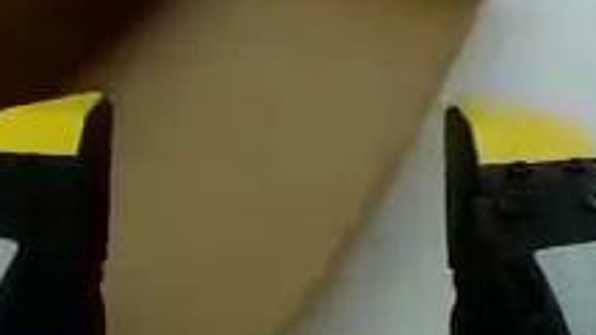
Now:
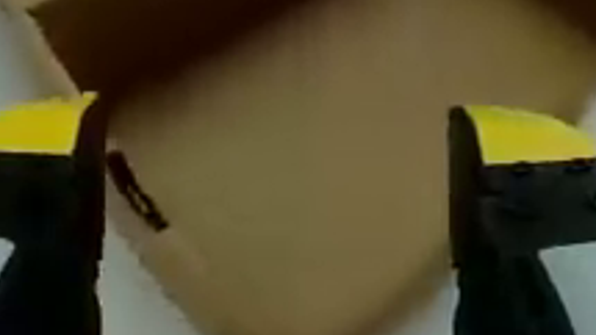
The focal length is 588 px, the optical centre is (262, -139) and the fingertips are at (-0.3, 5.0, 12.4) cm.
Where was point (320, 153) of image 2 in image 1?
[182, 172]
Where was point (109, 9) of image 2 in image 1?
out of view
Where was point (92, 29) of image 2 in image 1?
out of view
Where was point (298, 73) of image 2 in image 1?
[144, 92]
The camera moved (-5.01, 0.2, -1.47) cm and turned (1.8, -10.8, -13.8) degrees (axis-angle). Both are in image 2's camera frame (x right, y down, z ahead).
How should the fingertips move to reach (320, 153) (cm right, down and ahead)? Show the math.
In image 1: (182, 172)
Lens distortion: too large to triangulate
Depth ≈ 24.4 cm
Right of the camera ≈ 2.6 cm
Down from the camera ≈ 13.4 cm
From the fingertips = (right, down, depth) - fingertips = (2.6, 13.4, 24.4) - (-0.3, 5.0, 12.4) = (2.9, 8.4, 12.0) cm
Between the fingers? no
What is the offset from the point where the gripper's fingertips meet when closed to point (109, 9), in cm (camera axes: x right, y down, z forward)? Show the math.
In image 1: out of view, so can't triangulate
Depth ≈ 21.5 cm
Right of the camera ≈ -5.9 cm
Down from the camera ≈ 5.7 cm
From the fingertips = (right, down, depth) - fingertips = (-5.9, 5.7, 21.5) - (-0.3, 5.0, 12.4) = (-5.6, 0.7, 9.1) cm
Between the fingers? no
